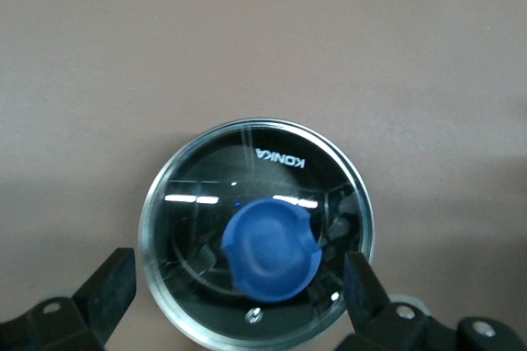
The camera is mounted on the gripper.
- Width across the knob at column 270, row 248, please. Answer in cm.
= 5.5
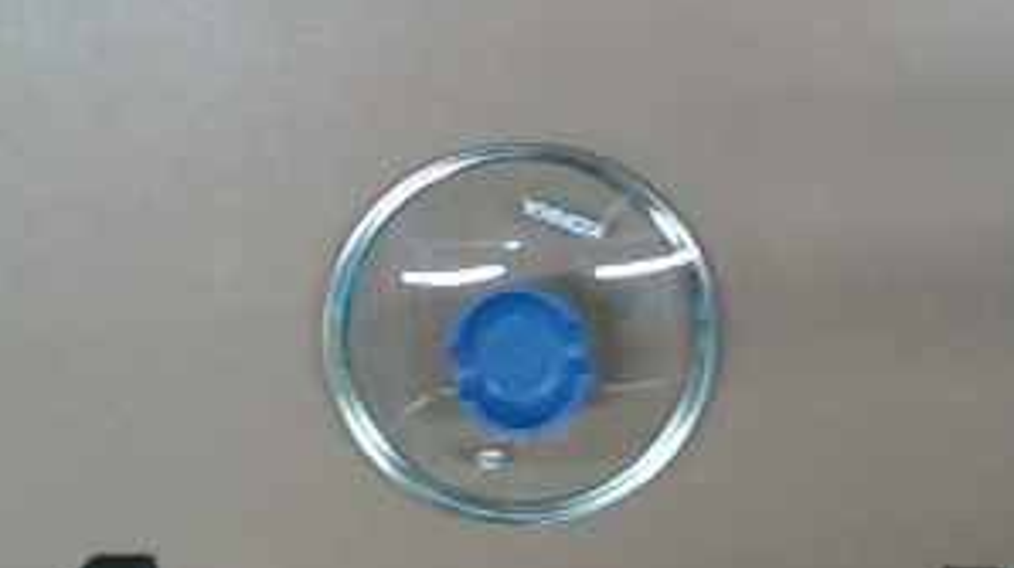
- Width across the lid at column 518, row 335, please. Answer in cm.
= 17.4
